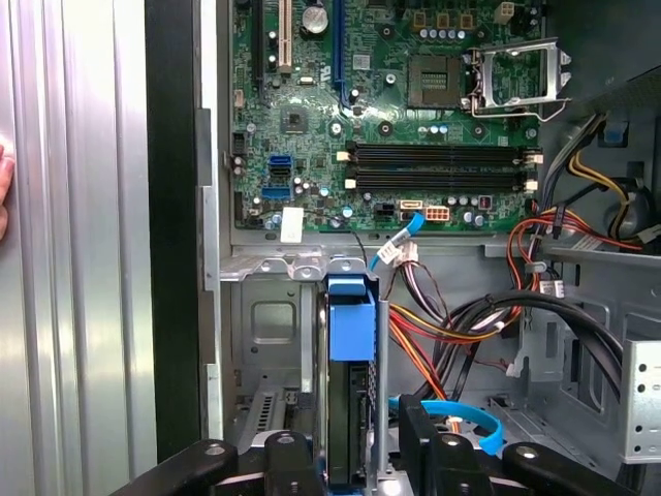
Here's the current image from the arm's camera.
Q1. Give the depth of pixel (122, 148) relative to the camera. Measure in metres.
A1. 0.330

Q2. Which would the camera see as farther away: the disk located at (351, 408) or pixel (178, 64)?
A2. disk located at (351, 408)

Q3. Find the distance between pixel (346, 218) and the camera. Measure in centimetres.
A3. 32.2

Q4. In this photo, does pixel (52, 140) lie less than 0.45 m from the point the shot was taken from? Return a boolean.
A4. true

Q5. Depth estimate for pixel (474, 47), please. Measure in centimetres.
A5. 31.9

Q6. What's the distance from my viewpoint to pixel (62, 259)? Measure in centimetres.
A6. 33.3

